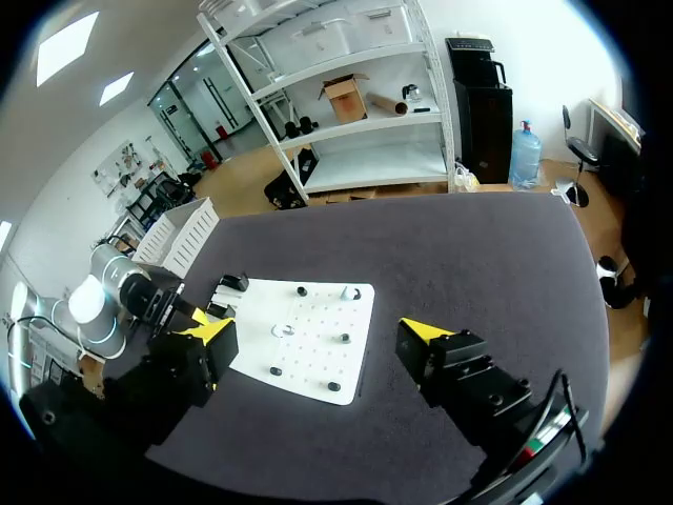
Input: From this vantage point, how far off is the spot at pixel column 300, row 173, in feet? A rough figure will do.
Output: 6 feet
Input: How long would a straight line from the spot at pixel column 421, row 94 to the spot at pixel column 290, row 419 be, in feet? A rough figure will do.
Output: 6 feet
Input: Given 10 feet, is the spot at pixel column 328, row 142 nearer the camera than that? Reply YES or NO.
Output: YES
Input: Calculate the distance from the spot at pixel column 328, row 142 to the spot at pixel column 342, row 74. In feet, please. A rough figure will do.
Output: 2 feet
Input: Which is the closer of the two, the spot at pixel column 290, row 419 or the spot at pixel column 342, row 74?
Output: The spot at pixel column 290, row 419
Input: Find which of the spot at pixel column 386, row 119 and the spot at pixel column 372, row 173 lies farther from the camera.
Output: The spot at pixel column 372, row 173
Input: Camera-to-spot at pixel column 421, row 94 range, in feet? A rough figure will do.
Output: 4 feet
Input: How far apart are the spot at pixel column 300, row 173 and the spot at pixel column 372, row 173 in real space, point to point, in feet? A rough figure will do.
Output: 2 feet
